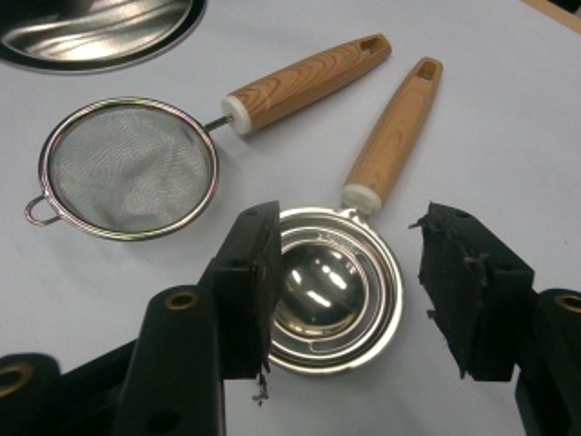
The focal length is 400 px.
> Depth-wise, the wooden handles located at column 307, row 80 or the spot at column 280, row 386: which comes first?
Should be the spot at column 280, row 386.
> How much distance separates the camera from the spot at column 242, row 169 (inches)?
Depth: 8.1 in.
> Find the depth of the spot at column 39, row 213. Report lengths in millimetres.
About 188 mm.
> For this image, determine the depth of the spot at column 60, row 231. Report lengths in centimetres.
Roughly 18.3 cm from the viewpoint.
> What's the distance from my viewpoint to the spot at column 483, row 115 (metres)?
Approximately 0.233 m.
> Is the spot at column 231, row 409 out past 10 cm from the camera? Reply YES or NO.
YES.
